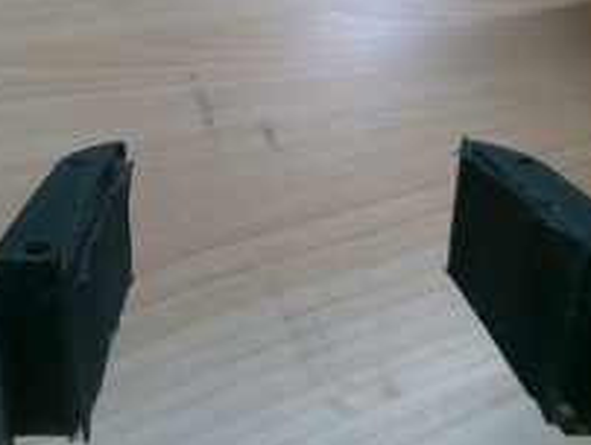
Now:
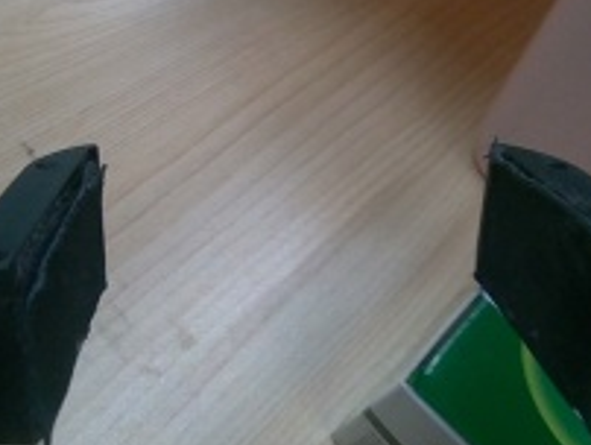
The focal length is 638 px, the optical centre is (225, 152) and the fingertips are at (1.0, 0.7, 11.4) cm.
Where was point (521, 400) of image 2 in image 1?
out of view
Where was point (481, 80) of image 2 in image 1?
out of view
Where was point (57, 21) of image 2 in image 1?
[328, 25]
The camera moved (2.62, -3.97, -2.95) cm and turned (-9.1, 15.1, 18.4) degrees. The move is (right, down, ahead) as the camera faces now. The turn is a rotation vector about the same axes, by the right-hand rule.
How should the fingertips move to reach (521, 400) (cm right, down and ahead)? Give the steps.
In image 1: out of view, so can't triangulate
Depth: about 14.7 cm
Right of the camera = (x - centre x) * depth / focal length = (521 - 225) * 14.7 / 638 = 6.8 cm
Down from the camera = (y - centre y) * depth / focal length = (400 - 152) * 14.7 / 638 = 5.7 cm
From the fingertips = (right, down, depth) - fingertips = (6.8, 5.7, 14.7) - (1.0, 0.7, 11.4) = (5.8, 5.0, 3.3) cm
Would the fingertips close on that exact spot? no
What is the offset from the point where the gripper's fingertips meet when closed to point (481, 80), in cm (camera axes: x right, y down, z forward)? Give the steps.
In image 1: out of view, so can't triangulate
Depth: about 31.0 cm
Right of the camera = (x - centre x) * depth / focal length = (481 - 225) * 31.0 / 638 = 12.4 cm
Down from the camera = (y - centre y) * depth / focal length = (80 - 152) * 31.0 / 638 = -3.5 cm
From the fingertips = (right, down, depth) - fingertips = (12.4, -3.5, 31.0) - (1.0, 0.7, 11.4) = (11.4, -4.2, 19.6) cm
Would the fingertips close on that exact spot? no
